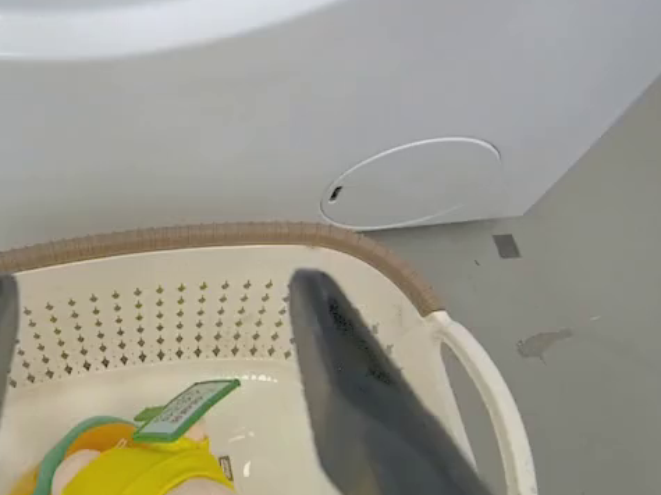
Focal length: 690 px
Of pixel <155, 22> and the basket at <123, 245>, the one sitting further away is the basket at <123, 245>.
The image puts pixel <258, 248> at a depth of 0.362 meters.
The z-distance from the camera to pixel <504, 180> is 0.487 meters.
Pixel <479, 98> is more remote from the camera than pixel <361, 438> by 0.317 meters.
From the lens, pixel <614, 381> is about 0.541 meters away.
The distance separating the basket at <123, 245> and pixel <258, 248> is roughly 0.071 meters.
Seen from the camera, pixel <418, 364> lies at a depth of 0.367 meters.
